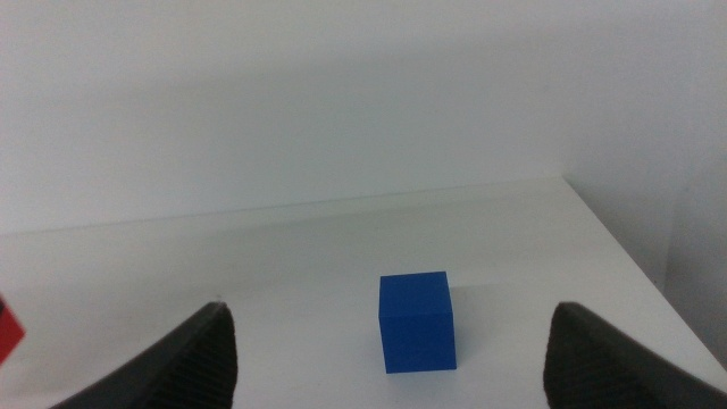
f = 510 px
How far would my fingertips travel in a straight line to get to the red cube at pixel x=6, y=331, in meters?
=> My estimate: 0.347 m.
